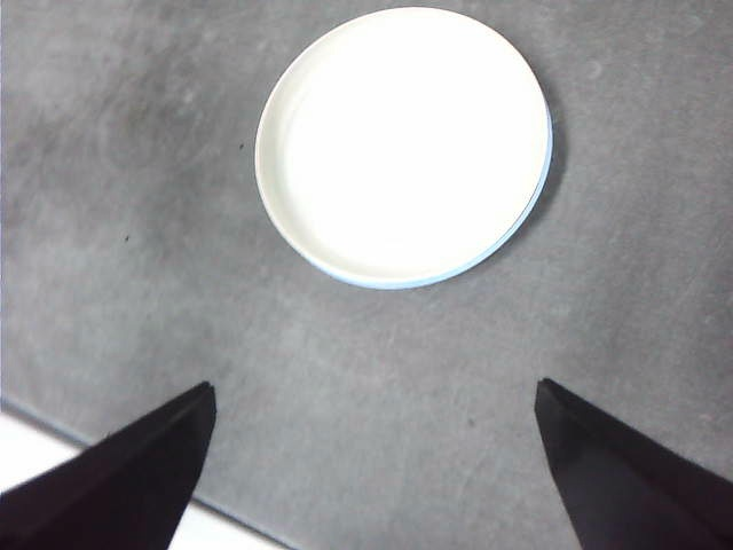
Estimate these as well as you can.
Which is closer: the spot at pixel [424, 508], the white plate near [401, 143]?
spot at pixel [424, 508]
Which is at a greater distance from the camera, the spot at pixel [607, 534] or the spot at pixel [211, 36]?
spot at pixel [211, 36]
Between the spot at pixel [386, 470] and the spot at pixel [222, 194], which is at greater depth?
spot at pixel [222, 194]
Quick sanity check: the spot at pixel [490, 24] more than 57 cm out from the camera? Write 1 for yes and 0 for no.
0
